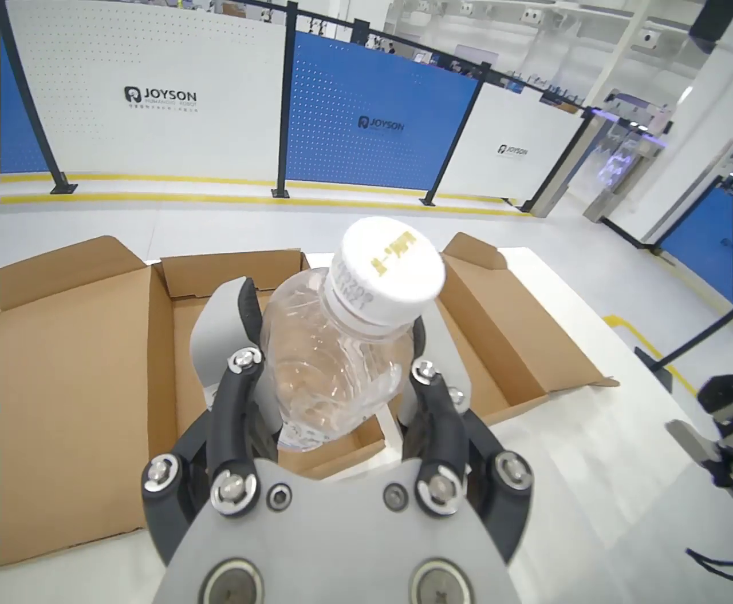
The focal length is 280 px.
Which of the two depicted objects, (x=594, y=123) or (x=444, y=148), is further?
(x=594, y=123)

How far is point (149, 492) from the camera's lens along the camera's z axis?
65mm

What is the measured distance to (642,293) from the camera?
8.656 ft

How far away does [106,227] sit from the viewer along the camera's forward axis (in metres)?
1.54

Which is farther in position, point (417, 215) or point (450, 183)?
point (450, 183)

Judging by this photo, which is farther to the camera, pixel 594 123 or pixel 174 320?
pixel 594 123

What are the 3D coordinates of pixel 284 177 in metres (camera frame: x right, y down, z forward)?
(-0.496, -1.023, 2.172)

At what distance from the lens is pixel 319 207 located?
2.21 m

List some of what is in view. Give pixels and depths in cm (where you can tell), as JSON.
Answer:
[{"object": "clear plastic bottle", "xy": [349, 308]}, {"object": "white cap", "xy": [388, 269], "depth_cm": 7.9}]

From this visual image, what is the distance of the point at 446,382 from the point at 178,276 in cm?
41.0

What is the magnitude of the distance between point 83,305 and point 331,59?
2081 millimetres

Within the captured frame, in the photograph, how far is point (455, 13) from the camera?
2058 mm

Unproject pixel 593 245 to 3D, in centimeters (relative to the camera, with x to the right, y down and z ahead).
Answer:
(295.9, -71.7, 313.5)

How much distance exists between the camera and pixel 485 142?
2.55 metres

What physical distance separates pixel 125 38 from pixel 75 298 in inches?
74.23

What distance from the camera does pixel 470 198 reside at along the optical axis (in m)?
3.21

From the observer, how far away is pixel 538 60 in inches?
127.97

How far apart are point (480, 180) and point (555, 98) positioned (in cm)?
94.5
